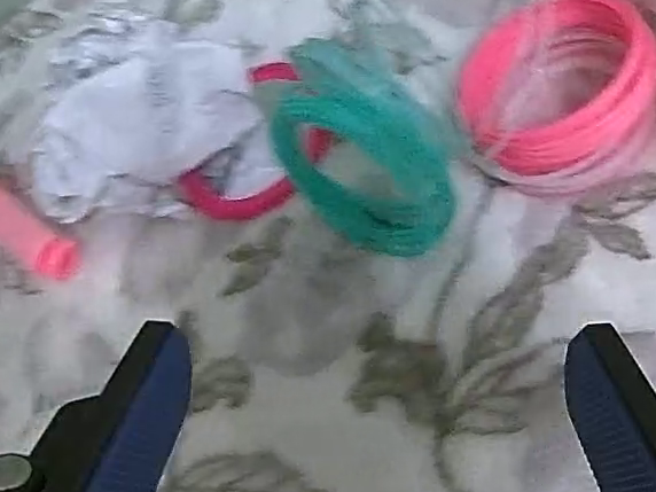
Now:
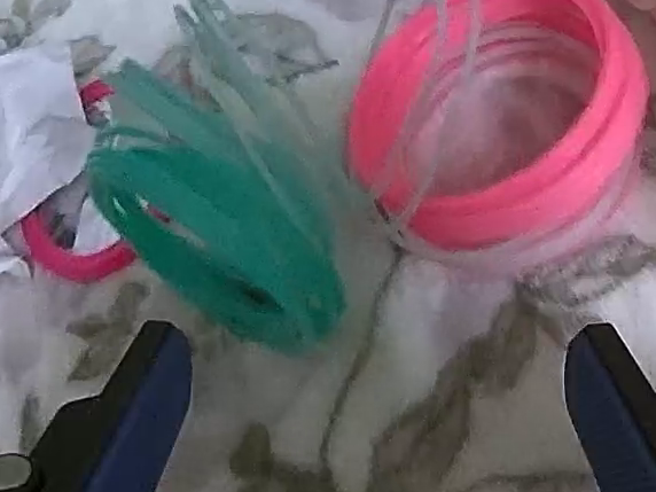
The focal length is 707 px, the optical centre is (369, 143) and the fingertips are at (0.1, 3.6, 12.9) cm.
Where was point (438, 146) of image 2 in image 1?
[518, 115]
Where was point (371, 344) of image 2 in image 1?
[469, 248]
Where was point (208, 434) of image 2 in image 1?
[341, 322]
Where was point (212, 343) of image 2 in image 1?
[348, 258]
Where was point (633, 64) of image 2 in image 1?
[650, 47]
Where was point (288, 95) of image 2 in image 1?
[408, 82]
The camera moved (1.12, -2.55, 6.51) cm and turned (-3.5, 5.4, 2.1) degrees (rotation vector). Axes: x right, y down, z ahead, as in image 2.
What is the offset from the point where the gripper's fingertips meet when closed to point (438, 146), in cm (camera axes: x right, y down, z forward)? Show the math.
Match in image 1: (518, 115)
Lens distortion: small
Without the rotation = (518, 115) rotated by (3.5, -5.4, -2.1) degrees = (448, 68)
Disparity in y = 68 − 146 = -78 px
Pixels from centre = 68 − 143 = -75 px
Depth = (focal length × move down − pixels from centre × move ahead) / disparity = (707 × (-2.55) − (-75) × 6.51) / (-78) = (-1802.85 − (-488.25)) / (-78) = -1314.6 / (-78) = 16.9 cm
Right of the camera = (x − centre x) × depth / focal length = (438 − 369) × 16.9 / 707 = 1.6 cm
Down from the camera = (y − centre y) × depth / focal length = (146 − 143) × 16.9 / 707 = 0.1 cm
Offset = (right, down, depth) − fingertips = (1.6, 0.1, 16.9) − (0.1, 3.6, 12.9) = (1.5, -3.5, 4.0) cm
Is that point where the fingertips would close? no
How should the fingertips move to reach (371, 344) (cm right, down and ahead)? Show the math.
Match in image 1: (469, 248)
Lens distortion: small
Without the rotation = (469, 248) rotated by (3.5, -5.4, -2.1) degrees = (404, 201)
Disparity in y = 201 − 344 = -143 px
Pixels from centre = 201 − 143 = 58 px
Depth = (focal length × move down − pixels from centre × move ahead) / disparity = (707 × (-2.55) − 58 × 6.51) / (-143) = (-1802.85 − 377.58) / (-143) = -2180.43 / (-143) = 15.2 cm
Right of the camera = (x − centre x) × depth / focal length = (371 − 369) × 15.2 / 707 = 0.0 cm
Down from the camera = (y − centre y) × depth / focal length = (344 − 143) × 15.2 / 707 = 4.3 cm
Offset = (right, down, depth) − fingertips = (0.0, 4.3, 15.2) − (0.1, 3.6, 12.9) = (-0.1, 0.7, 2.3) cm
Is that point where the fingertips would close? no
